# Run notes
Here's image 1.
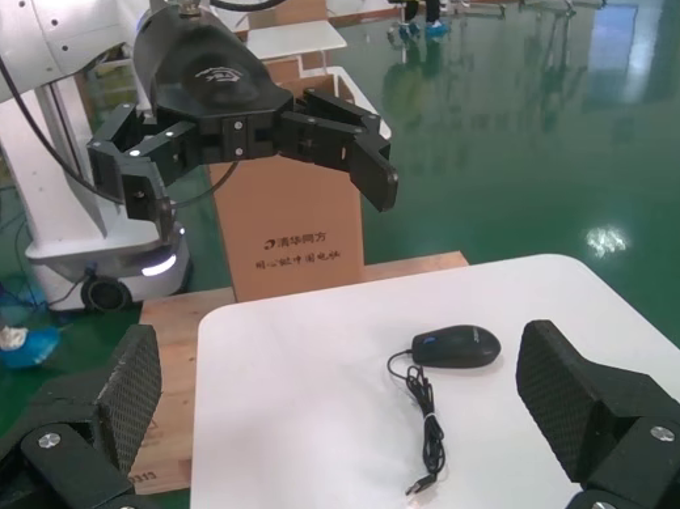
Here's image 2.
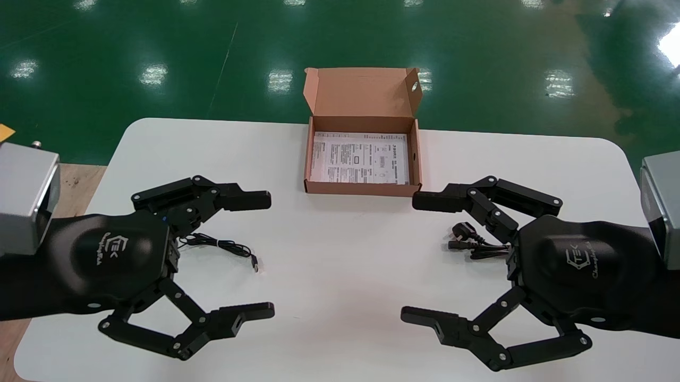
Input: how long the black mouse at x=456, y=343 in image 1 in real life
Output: Best guess, 10.3 centimetres.
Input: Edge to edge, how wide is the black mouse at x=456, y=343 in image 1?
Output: 5.0 centimetres or so.
